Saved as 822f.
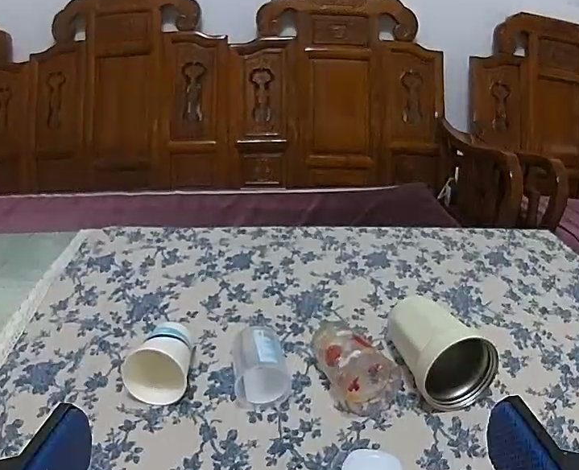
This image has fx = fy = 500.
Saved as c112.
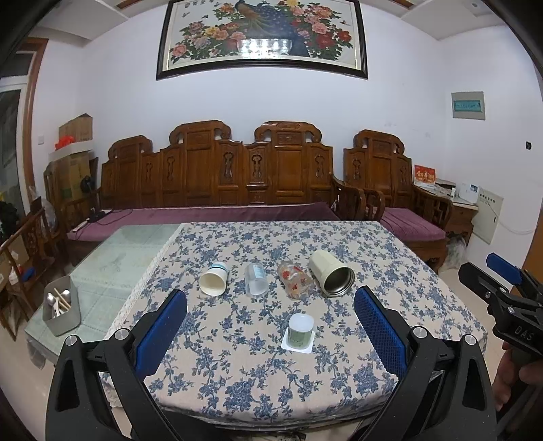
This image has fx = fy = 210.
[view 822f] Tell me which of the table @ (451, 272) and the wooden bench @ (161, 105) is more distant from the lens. The wooden bench.
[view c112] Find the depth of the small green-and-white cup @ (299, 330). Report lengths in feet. 1 ft.
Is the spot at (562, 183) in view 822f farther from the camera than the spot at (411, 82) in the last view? No.
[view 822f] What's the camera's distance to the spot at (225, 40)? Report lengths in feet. 5 ft.
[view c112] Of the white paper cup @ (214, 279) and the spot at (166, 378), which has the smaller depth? The spot at (166, 378).
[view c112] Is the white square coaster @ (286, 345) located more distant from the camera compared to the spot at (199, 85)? No.
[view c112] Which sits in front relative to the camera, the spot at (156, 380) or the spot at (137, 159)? The spot at (156, 380).
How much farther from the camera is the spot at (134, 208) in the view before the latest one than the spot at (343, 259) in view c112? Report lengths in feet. 2 ft.
